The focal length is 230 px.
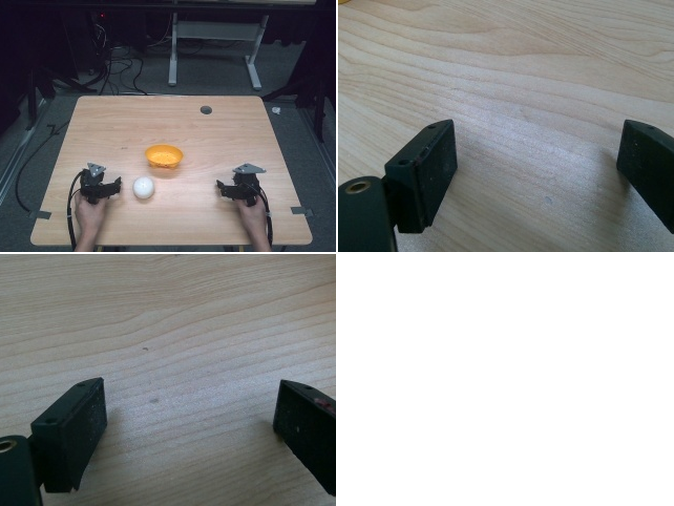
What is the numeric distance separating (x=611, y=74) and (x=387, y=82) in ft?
0.41

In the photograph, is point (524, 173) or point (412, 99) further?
point (412, 99)

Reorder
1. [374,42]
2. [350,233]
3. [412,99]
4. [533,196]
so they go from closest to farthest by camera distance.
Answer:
[350,233], [533,196], [412,99], [374,42]

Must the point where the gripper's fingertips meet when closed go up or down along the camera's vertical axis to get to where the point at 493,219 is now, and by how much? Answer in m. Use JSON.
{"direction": "down", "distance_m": 0.032}

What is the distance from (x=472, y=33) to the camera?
0.474 feet

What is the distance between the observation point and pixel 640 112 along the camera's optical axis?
4.41 inches

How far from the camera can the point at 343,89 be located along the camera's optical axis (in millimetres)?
128

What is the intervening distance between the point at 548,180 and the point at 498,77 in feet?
0.20

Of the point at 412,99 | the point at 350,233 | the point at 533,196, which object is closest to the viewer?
the point at 350,233

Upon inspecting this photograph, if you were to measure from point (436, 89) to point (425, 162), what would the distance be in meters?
0.07

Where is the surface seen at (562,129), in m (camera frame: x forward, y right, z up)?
(0.110, 0.027, -0.002)

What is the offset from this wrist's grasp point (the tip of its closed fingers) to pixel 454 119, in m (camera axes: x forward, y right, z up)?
(0.004, -0.040, 0.010)

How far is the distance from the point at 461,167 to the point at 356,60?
0.313ft

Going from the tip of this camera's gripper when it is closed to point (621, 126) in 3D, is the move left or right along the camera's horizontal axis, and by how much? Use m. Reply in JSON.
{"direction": "right", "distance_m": 0.041}

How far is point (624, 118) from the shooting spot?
0.363 feet

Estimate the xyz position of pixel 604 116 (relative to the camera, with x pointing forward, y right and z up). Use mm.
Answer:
(112, 49, 4)

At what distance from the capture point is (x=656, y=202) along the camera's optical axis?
68 millimetres

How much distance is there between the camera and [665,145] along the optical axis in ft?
0.21

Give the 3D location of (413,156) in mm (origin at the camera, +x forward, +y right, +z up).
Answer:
(64, -25, -9)

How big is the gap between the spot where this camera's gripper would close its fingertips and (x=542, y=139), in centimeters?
0.5

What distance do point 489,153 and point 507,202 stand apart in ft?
0.08

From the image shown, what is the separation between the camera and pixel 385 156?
0.11 meters

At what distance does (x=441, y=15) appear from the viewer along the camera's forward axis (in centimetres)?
15.4

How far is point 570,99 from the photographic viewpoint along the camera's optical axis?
4.64 inches

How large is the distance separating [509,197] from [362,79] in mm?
105

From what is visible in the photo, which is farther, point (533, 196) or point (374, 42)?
point (374, 42)
